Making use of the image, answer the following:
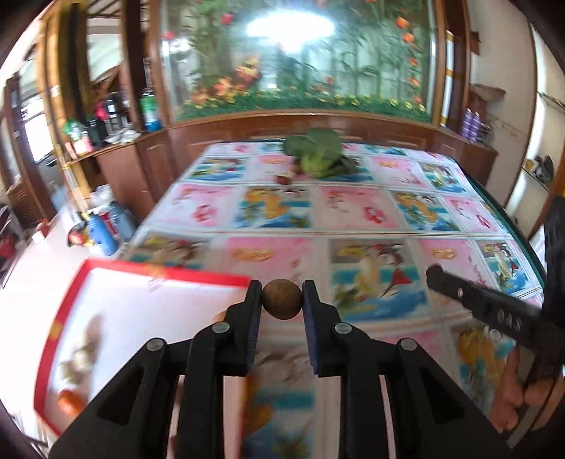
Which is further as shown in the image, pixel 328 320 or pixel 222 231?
pixel 222 231

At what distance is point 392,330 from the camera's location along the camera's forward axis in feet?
0.625

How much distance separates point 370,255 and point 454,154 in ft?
4.599

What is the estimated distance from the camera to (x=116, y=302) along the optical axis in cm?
20.6

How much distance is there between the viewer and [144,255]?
0.275 m

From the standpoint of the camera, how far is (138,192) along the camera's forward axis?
4.173 ft

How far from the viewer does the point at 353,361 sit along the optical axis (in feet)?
0.201

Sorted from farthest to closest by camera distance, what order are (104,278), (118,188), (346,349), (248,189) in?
(118,188), (248,189), (104,278), (346,349)

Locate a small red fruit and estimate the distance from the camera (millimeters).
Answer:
(283, 179), 408 millimeters

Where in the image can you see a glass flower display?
(293, 67)

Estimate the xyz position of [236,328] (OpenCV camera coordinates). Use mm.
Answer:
(-18, 40, 83)

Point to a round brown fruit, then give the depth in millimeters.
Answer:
(281, 298), 108 millimeters

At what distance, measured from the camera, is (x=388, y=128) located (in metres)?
1.091

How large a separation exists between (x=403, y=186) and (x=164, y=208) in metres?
0.481

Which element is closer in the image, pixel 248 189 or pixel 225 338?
pixel 225 338

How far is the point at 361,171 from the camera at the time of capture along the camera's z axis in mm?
451

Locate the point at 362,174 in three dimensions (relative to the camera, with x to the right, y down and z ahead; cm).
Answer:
(18.0, -12.7, 44.0)

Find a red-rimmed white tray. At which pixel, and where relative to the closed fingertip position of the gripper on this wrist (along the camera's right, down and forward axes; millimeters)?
(166, 274), offset (-131, 14, 94)

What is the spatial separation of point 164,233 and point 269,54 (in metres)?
1.176

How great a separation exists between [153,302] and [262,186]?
28.7 centimetres

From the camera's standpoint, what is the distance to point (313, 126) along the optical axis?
1.127 metres
